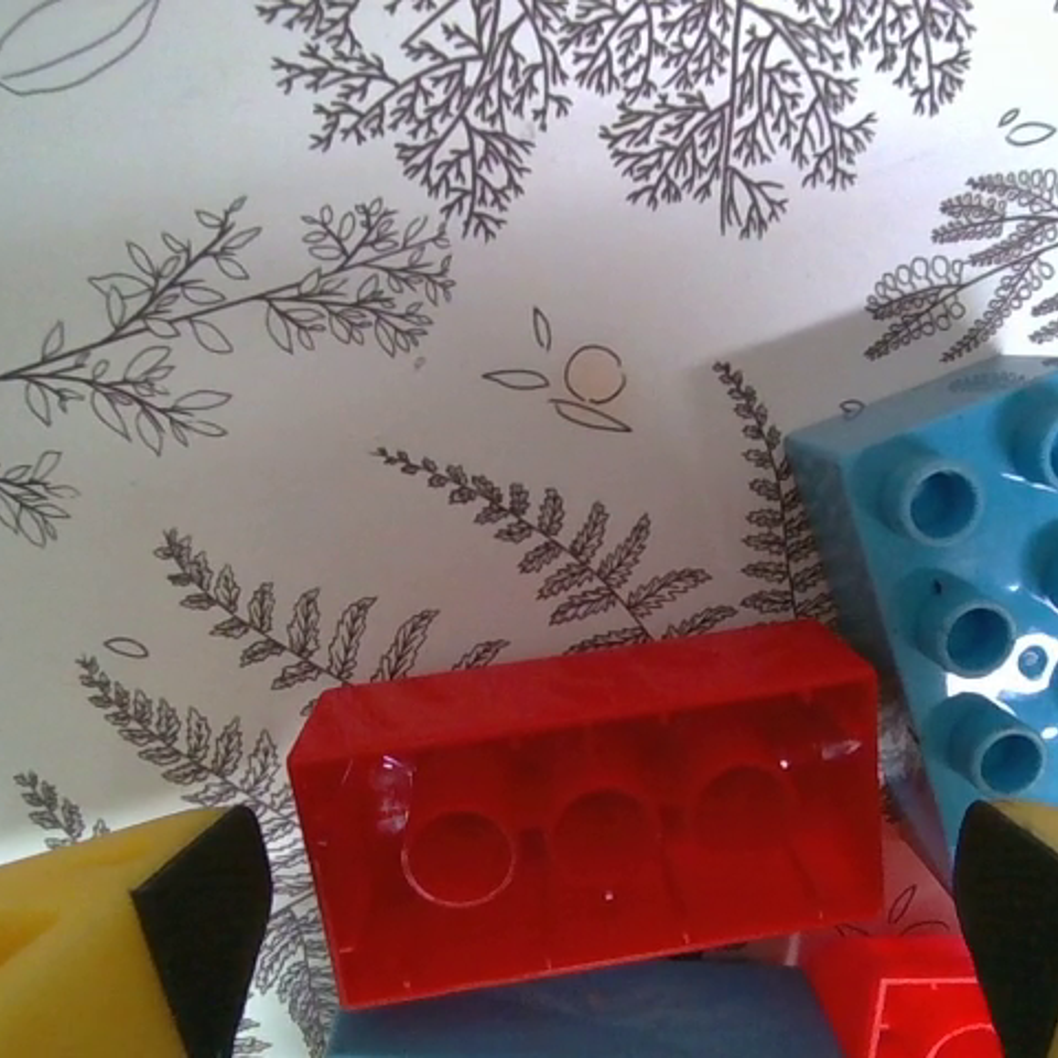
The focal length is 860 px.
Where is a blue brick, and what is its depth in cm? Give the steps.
Position in the image: (662, 1008)
Edge pixels: (349, 1009), (818, 1009)
Size in the image = 818 - 349 = 469 px
Actual size: about 6.1 cm
Depth = focal length * actual size / size in the image = 860 * 6.1 / 469 = 11.2 cm
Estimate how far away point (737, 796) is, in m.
0.098
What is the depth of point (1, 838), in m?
0.111
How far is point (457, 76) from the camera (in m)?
0.098
